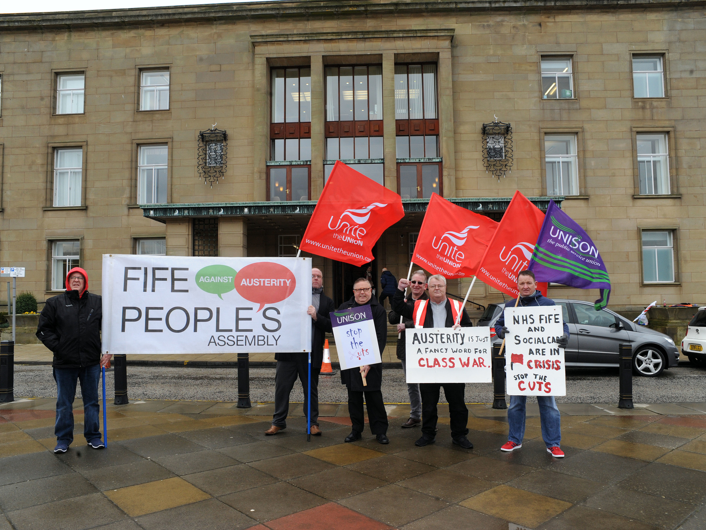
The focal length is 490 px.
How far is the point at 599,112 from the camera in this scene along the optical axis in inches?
864

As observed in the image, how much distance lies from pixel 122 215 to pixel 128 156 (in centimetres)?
274

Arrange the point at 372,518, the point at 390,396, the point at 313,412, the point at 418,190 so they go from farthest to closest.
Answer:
the point at 418,190 > the point at 390,396 > the point at 313,412 > the point at 372,518

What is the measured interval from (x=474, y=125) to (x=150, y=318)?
1893cm

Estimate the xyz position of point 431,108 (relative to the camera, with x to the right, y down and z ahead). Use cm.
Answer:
(363, -718, 2272)

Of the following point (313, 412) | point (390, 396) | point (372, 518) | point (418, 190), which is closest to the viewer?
point (372, 518)

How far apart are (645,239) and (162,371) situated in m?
20.4

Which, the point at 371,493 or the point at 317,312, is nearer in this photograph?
the point at 371,493

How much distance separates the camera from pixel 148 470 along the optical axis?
4862mm

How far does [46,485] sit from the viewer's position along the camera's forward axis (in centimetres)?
443

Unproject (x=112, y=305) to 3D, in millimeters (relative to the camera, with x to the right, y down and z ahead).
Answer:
(-2936, 489, 6007)

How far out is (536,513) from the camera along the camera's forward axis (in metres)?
3.87

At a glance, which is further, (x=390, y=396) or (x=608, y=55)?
(x=608, y=55)

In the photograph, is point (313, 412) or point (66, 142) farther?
point (66, 142)

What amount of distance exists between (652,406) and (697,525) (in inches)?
186

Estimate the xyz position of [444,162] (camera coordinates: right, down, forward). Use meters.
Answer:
(4.00, -4.48, 21.61)

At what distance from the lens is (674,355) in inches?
429

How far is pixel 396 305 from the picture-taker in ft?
20.7

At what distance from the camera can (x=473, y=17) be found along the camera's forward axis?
22.3 metres

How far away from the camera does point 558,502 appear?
13.4ft

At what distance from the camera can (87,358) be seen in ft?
17.9

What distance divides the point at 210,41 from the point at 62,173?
949 cm

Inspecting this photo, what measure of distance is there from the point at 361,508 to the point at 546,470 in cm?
204
